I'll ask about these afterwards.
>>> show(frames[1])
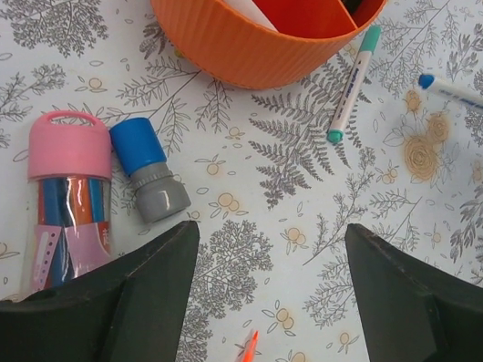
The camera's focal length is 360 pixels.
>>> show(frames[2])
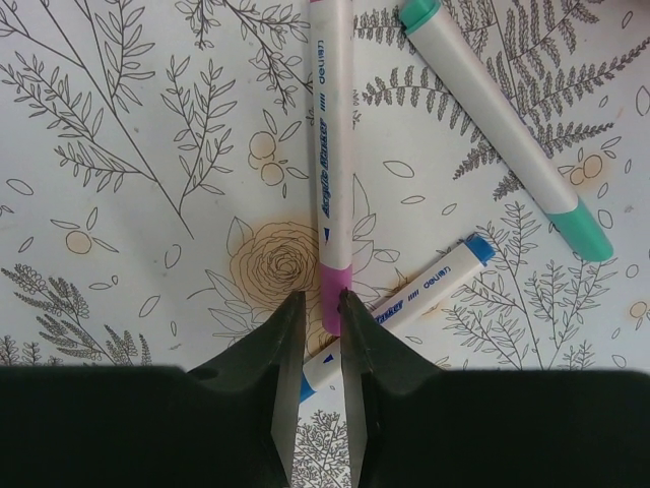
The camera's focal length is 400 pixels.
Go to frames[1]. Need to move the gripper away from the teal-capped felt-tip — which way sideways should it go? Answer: left
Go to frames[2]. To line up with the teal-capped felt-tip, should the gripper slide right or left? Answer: right
